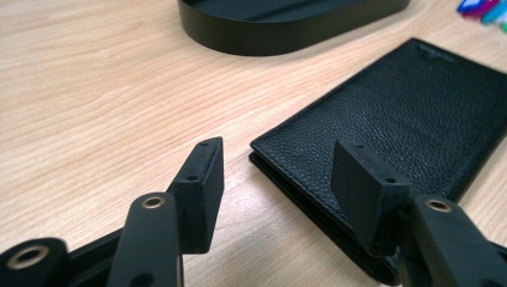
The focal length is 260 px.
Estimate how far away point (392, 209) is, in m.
0.07
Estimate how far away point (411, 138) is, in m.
0.16
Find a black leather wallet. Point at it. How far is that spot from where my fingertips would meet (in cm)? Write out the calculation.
Where the fingertips would meet: pixel (275, 160), depth ~ 11.4 cm
Black leather wallet: pixel (420, 107), depth ~ 17.4 cm
Ahead = object depth - fingertip depth = 17.4 - 11.4 = 6.0 cm
Right of the fingertips ~ 10.3 cm
Down from the fingertips ~ -3.2 cm
Straight-line distance = sqrt(ahead**2 + right**2 + down**2) = sqrt(6.0**2 + 10.3**2 + (-3.2)**2) = 12.3 cm
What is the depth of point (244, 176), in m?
0.15
